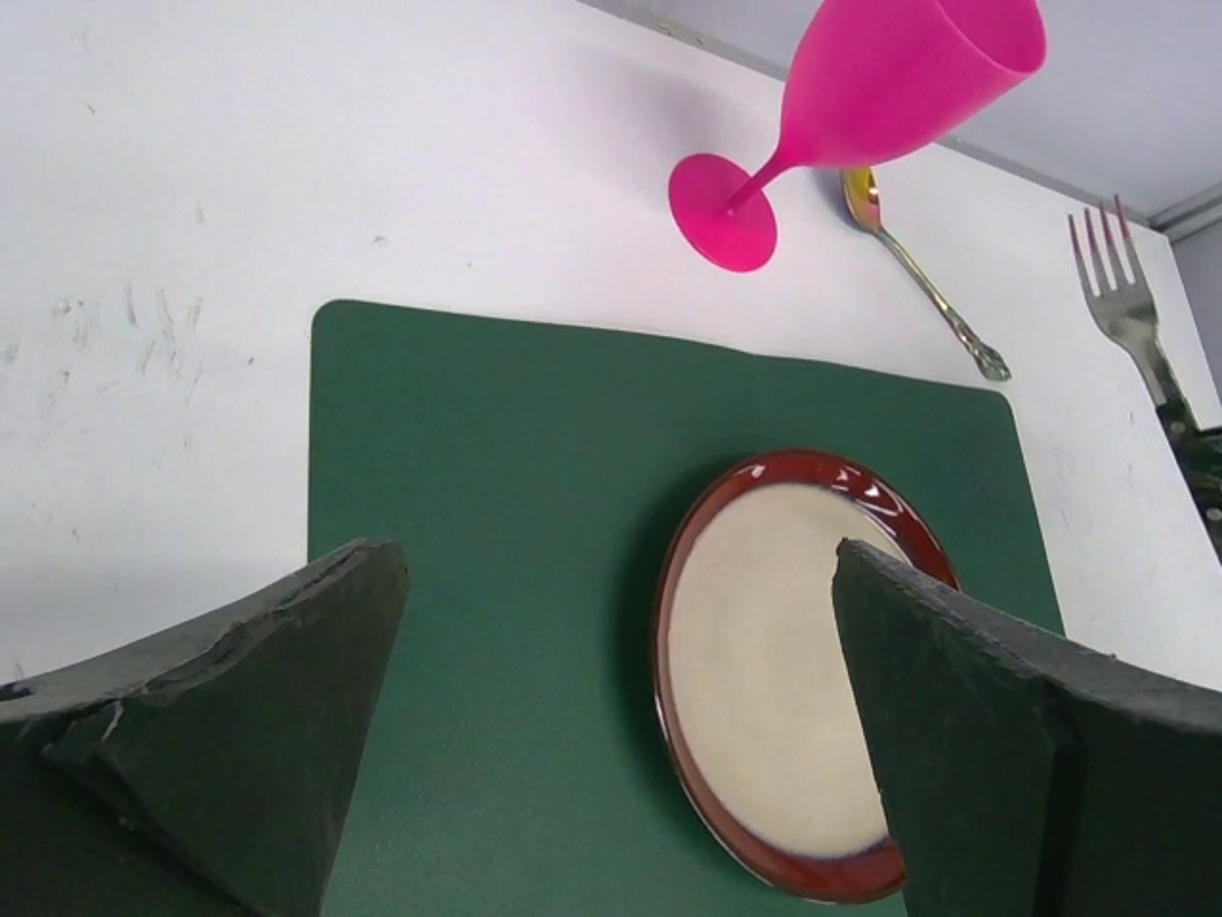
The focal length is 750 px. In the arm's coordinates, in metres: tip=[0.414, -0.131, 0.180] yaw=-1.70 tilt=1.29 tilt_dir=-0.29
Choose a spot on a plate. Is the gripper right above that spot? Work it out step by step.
Plate: pixel (791, 845)
Where the gripper would land: (408, 646)
Offset right in the image ≈ 0.170 m
Offset up in the image ≈ -0.073 m
Image right, in the arm's axes = (cos(yaw), sin(yaw)) = (cos(-1.70), sin(-1.70)) = (-0.129, -0.992)
Image up, in the arm's axes = (-sin(yaw), cos(yaw)) = (0.992, -0.129)
Move = offset right * image right + offset up * image up = 0.170 * (-0.129, -0.992) + (-0.073) * (0.992, -0.129) = (-0.094, -0.159) m
Target = tip + move = (0.414, -0.131) + (-0.094, -0.159) = (0.320, -0.290) m
Distance to move = sqrt((-0.094)^2 + (-0.159)^2) = 0.185 m
Lined up (within 0.02 m)? 0.185 >= 0.02, so no
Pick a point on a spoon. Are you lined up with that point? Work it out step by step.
Spoon: pixel (965, 333)
Where the gripper would land: (408, 646)
Offset right in the image ≈ 0.350 m
Offset up in the image ≈ 0.234 m
Image right, in the arm's axes = (cos(yaw), sin(yaw)) = (cos(-1.70), sin(-1.70)) = (-0.129, -0.992)
Image up, in the arm's axes = (-sin(yaw), cos(yaw)) = (0.992, -0.129)
Move = offset right * image right + offset up * image up = 0.350 * (-0.129, -0.992) + 0.234 * (0.992, -0.129) = (0.187, -0.377) m
Target = tip + move = (0.414, -0.131) + (0.187, -0.377) = (0.601, -0.508) m
Distance to move = sqrt(0.187^2 + (-0.377)^2) = 0.421 m
Lined up (within 0.02 m)? 0.421 >= 0.02, so no
